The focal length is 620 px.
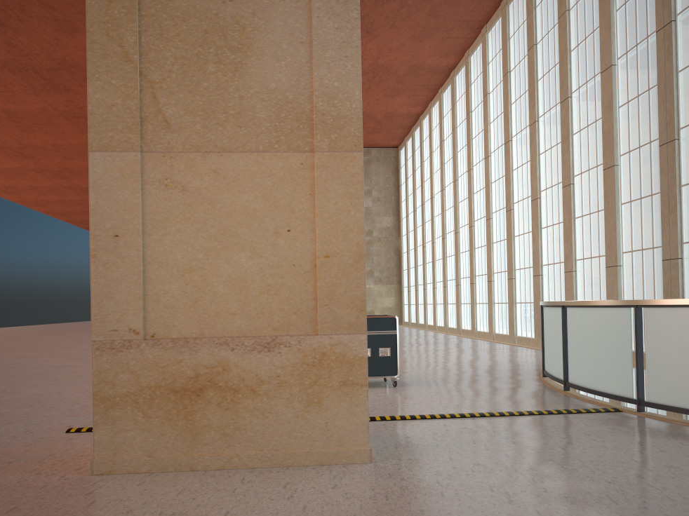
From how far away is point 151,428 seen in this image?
6.68 metres

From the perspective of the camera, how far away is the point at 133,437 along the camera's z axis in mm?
6652

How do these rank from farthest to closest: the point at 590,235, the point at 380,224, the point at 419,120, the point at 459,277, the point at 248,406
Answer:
the point at 380,224 → the point at 419,120 → the point at 459,277 → the point at 590,235 → the point at 248,406

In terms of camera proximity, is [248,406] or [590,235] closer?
[248,406]

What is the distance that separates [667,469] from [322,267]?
4.23 m

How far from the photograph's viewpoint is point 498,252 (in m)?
34.0

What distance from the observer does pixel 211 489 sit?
5972mm

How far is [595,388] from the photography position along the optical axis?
1071 centimetres

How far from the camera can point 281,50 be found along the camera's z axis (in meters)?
7.17

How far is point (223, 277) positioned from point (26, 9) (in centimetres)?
3256

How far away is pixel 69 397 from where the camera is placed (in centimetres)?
1264

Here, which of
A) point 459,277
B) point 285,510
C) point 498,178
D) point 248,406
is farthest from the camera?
point 459,277

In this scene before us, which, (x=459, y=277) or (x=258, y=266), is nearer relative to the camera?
(x=258, y=266)

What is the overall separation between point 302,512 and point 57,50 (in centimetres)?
3947

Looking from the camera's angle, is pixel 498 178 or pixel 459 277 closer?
pixel 498 178

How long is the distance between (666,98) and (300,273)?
54.1ft

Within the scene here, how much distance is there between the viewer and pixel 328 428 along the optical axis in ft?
22.5

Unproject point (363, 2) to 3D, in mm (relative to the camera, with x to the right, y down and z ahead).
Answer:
(988, -13121, 32870)

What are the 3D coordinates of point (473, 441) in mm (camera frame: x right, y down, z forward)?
(1652, 2352, 7842)

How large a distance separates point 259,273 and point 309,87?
2180mm

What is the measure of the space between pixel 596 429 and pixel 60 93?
1807 inches

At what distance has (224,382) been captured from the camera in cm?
679

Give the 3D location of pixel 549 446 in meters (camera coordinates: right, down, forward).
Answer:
(2.49, 2.30, 7.45)
